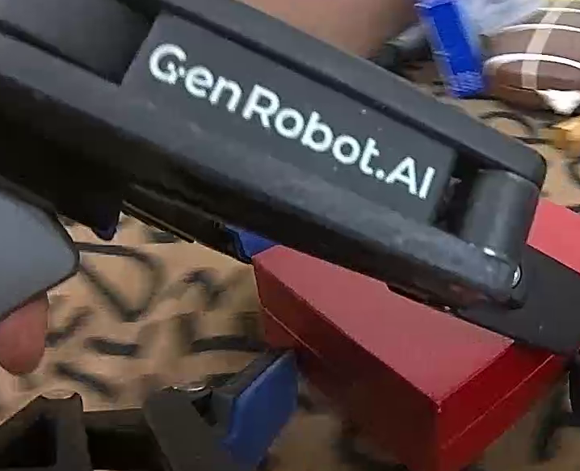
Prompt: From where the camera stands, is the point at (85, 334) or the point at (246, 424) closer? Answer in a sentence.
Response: The point at (246, 424) is closest.

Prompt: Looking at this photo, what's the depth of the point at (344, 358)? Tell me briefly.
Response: Estimated at 12.9 centimetres.

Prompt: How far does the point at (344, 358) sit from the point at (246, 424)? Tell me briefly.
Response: Estimated: 3.2 centimetres.

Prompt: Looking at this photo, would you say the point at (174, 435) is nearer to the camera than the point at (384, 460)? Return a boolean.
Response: True

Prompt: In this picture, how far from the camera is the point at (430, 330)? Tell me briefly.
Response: Roughly 12.1 centimetres from the viewpoint.

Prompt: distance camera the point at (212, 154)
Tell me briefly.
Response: Roughly 6.6 centimetres from the viewpoint.

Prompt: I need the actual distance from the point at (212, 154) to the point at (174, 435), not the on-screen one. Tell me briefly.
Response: About 4.2 centimetres, straight-line.

